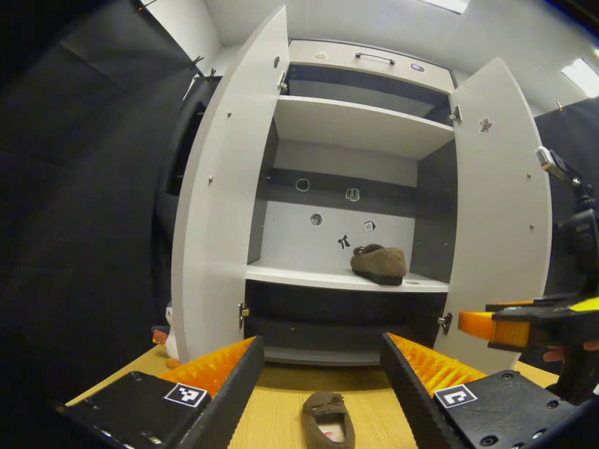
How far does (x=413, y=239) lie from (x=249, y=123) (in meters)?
0.620

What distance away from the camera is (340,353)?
1.441 ft

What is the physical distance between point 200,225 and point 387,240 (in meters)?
0.615

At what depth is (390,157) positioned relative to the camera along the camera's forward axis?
71.3 cm

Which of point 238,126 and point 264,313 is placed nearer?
point 238,126

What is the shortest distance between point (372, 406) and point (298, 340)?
24.7 cm

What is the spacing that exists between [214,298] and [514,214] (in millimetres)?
479

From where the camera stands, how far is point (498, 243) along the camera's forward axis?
30.7 centimetres

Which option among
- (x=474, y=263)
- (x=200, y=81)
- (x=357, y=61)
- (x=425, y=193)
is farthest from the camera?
(x=200, y=81)

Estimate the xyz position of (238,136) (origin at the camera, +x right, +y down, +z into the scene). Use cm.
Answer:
(-8.6, -13.6, 30.1)

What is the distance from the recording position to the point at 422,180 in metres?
0.667

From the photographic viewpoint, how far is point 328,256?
2.362 ft

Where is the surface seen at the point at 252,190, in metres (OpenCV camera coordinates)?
(-0.088, -0.070, 0.429)

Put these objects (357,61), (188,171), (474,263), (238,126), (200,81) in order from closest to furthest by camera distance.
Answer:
1. (188,171)
2. (238,126)
3. (474,263)
4. (357,61)
5. (200,81)

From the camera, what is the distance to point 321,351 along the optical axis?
0.451 meters

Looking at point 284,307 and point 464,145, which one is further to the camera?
point 284,307

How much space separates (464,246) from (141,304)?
3.575 feet

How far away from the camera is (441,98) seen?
515 millimetres

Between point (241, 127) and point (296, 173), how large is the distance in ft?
1.411

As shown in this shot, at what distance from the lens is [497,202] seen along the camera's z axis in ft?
1.047

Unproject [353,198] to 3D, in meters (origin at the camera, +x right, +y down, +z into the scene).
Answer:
(0.165, -0.093, 0.719)

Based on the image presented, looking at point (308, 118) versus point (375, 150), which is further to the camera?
point (375, 150)

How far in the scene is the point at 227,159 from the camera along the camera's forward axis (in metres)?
0.280
